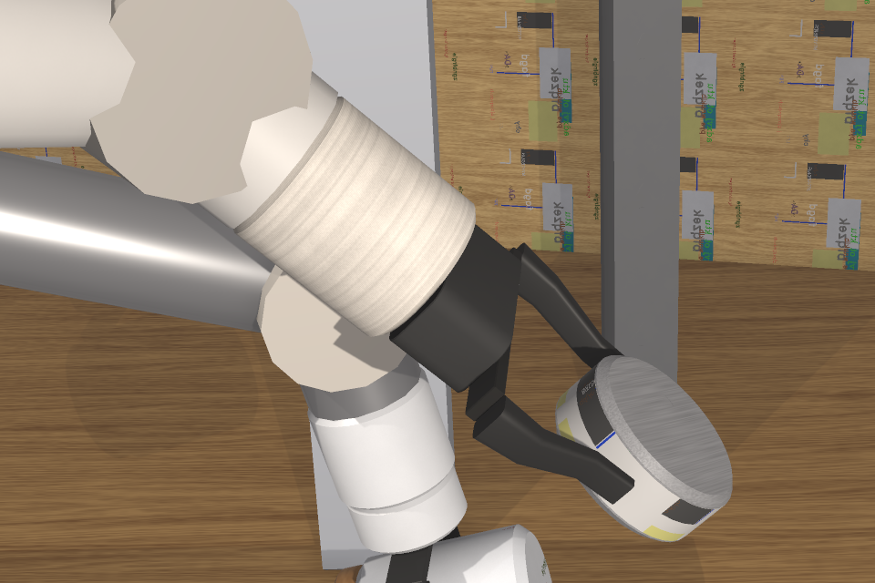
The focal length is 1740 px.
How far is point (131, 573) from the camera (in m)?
2.63
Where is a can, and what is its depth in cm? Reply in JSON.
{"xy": [649, 446], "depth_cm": 75.2}
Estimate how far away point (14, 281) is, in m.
0.90
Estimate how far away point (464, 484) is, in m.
2.83
